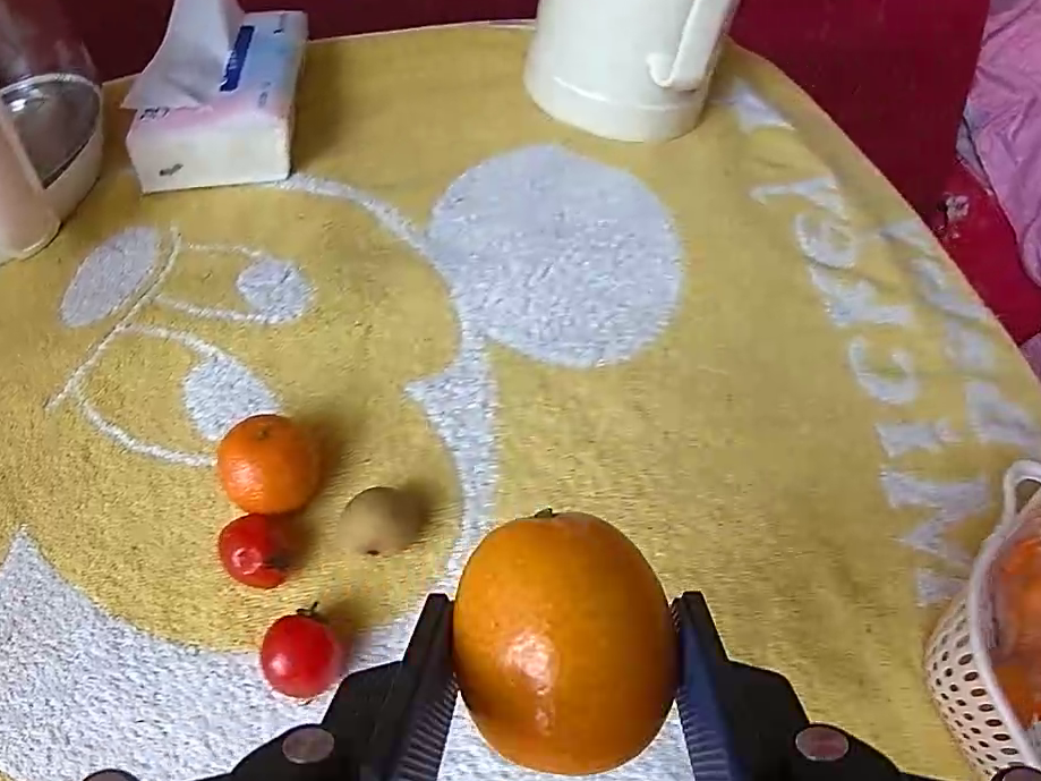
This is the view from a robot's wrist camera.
> If the red tomato located at (303, 655) were slid straight toward the big orange located at (561, 625), would it move left or right across the image?
right
> Asked to hand over the right-hand one of the two as seen in the picture, which would you give, the big orange located at (561, 625) or the small brown fruit located at (378, 523)?
the big orange
> For a narrow frame that holds only half the photo, left or right, which half should go in so the red tomato located at (303, 655) is excluded?
right
